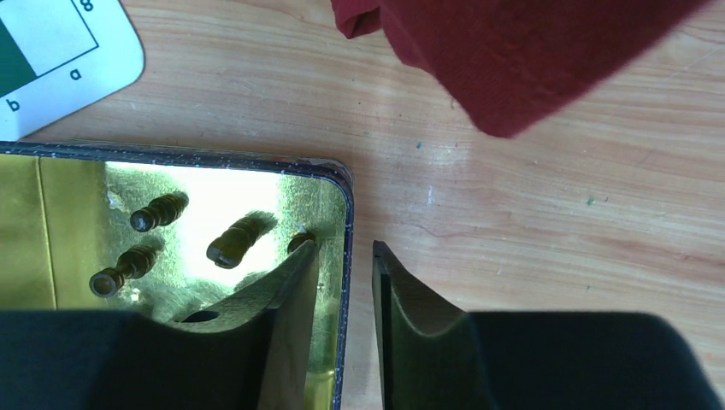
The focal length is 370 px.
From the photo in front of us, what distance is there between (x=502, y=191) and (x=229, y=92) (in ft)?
0.517

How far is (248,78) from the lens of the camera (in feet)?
0.626

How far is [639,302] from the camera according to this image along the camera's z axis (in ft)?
0.729

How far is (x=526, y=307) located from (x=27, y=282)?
0.969 feet

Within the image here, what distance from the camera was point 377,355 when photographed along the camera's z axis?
0.753 ft

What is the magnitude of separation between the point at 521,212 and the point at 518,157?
0.103 feet

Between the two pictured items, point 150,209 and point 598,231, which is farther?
point 598,231

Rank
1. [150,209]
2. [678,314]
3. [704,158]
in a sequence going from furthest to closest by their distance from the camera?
[678,314] > [704,158] > [150,209]

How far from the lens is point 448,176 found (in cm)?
20.3

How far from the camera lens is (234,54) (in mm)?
188

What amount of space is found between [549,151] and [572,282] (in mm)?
81

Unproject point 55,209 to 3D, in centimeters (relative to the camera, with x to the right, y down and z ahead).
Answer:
(-17.0, 0.4, 20.4)

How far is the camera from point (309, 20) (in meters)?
0.185

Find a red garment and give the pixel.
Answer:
(513, 51)

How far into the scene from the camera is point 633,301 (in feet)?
0.728

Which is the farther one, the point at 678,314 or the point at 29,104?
the point at 678,314

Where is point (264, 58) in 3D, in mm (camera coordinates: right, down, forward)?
(-49, -74, 189)

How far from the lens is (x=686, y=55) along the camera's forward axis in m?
0.190
